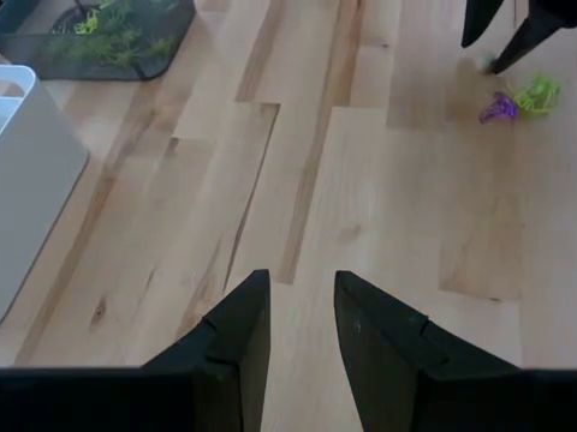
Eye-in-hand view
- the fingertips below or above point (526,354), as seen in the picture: above
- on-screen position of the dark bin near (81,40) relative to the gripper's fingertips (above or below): above
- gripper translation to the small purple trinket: right 16.2 cm, up 3.5 cm, forward 19.8 cm
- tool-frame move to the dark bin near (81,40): left 18.2 cm, up 8.9 cm, forward 28.9 cm
